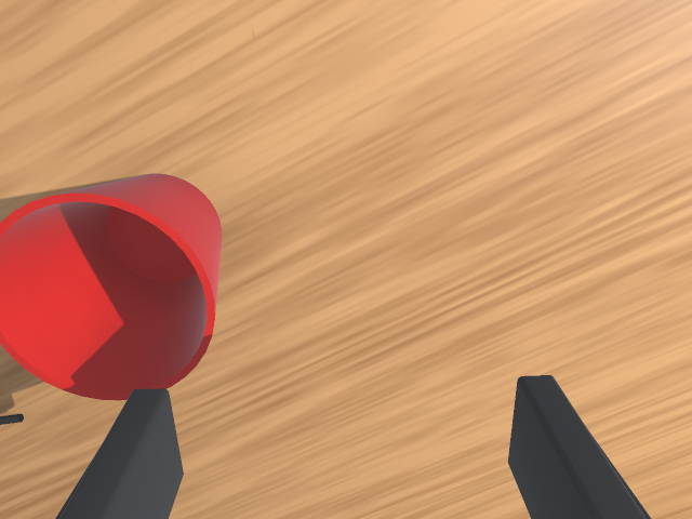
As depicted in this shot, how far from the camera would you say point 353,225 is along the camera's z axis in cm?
26.9

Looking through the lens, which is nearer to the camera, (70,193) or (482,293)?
(70,193)

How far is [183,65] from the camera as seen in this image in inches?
9.38

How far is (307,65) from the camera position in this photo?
0.239 metres

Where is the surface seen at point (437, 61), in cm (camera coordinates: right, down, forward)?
(4.1, -8.9, 24.0)

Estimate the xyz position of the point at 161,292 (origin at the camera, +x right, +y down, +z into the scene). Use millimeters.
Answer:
(-91, 16, 266)

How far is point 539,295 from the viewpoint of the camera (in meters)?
0.286

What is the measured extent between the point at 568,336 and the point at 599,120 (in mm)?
117

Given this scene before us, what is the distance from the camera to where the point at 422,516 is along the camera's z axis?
13.60 inches

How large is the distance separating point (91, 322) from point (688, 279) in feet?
0.976

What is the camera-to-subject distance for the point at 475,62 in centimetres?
24.1

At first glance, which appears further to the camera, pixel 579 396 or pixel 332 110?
pixel 579 396

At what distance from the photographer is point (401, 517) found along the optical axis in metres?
0.345

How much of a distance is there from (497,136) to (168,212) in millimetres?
154

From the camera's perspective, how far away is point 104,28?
0.232m

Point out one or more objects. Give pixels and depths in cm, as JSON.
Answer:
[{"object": "cup", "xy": [110, 284], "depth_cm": 25.5}]

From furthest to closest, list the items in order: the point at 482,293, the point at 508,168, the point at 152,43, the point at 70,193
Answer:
the point at 482,293 → the point at 508,168 → the point at 152,43 → the point at 70,193

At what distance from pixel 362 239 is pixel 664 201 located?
5.97 inches
